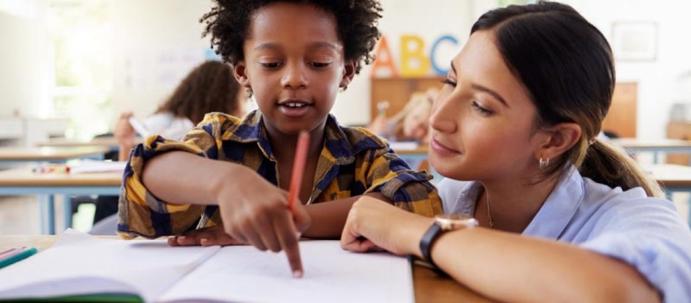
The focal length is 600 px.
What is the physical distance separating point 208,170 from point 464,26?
688 cm

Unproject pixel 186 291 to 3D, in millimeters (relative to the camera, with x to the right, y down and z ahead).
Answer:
(-144, 128, 550)

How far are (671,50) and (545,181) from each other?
7102mm

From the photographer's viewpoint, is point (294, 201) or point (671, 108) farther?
point (671, 108)

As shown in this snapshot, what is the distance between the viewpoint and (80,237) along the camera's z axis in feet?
2.72

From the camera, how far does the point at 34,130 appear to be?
21.5ft

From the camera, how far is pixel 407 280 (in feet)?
2.07

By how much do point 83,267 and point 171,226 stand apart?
223 mm

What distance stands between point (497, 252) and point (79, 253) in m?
0.50

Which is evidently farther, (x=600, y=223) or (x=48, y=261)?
(x=600, y=223)

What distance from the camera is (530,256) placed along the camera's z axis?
2.01ft

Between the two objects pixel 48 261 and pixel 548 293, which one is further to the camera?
pixel 48 261

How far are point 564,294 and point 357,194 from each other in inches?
24.1

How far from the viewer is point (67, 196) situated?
111 inches

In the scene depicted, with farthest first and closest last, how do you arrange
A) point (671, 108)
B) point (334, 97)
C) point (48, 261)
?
point (671, 108), point (334, 97), point (48, 261)

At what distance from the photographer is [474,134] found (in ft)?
2.77

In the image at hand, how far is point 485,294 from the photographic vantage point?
0.63m

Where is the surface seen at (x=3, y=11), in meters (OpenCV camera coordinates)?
(-3.68, -1.50, 6.49)

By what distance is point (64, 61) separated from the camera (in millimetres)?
7527

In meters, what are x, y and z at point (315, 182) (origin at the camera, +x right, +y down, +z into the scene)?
(-0.06, 0.06, 1.13)

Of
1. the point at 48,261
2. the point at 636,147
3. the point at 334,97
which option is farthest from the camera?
the point at 636,147

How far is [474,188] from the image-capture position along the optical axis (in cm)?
108

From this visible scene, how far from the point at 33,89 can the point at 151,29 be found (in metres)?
1.54
